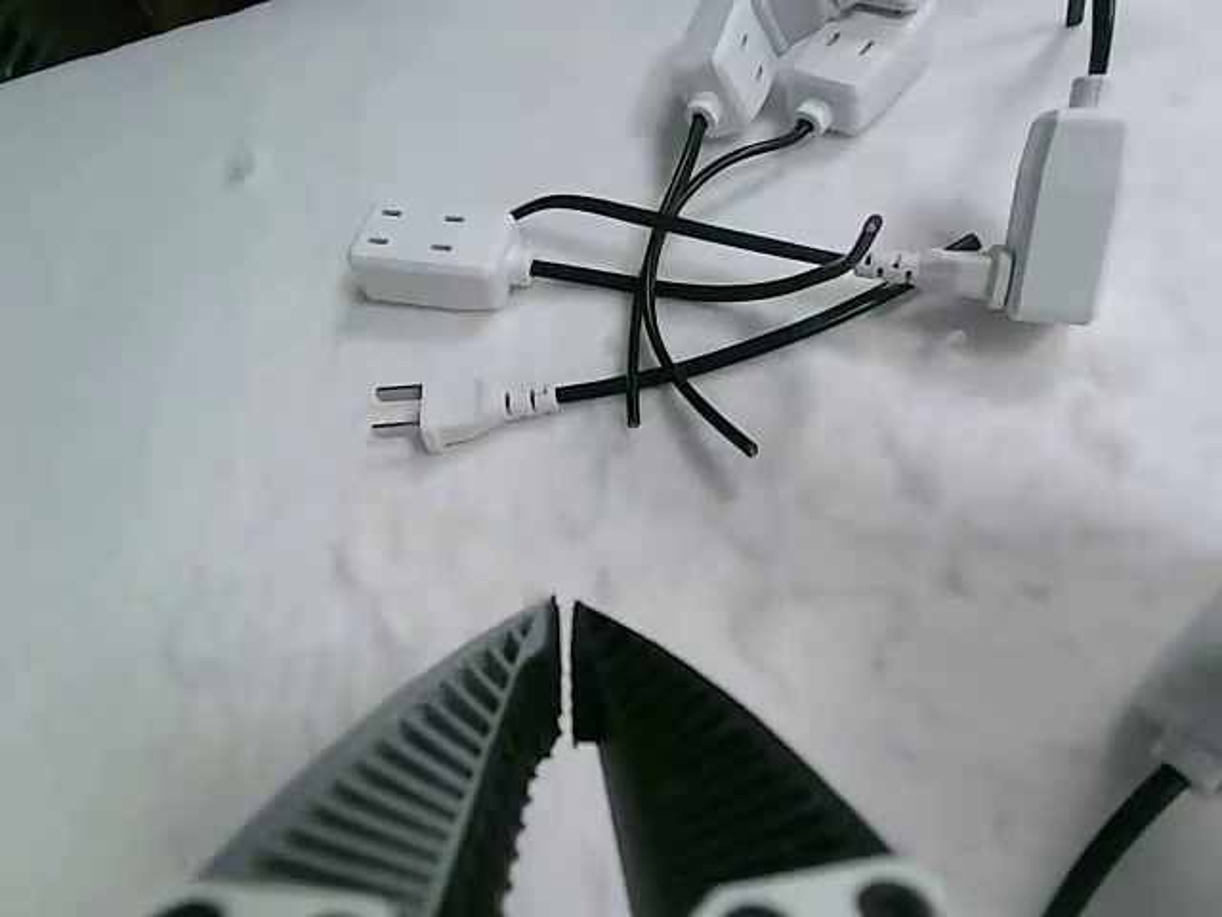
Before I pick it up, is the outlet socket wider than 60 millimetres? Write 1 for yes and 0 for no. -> 0
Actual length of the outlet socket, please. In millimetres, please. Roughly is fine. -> 56 millimetres
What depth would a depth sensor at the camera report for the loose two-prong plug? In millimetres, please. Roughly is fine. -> 239 millimetres
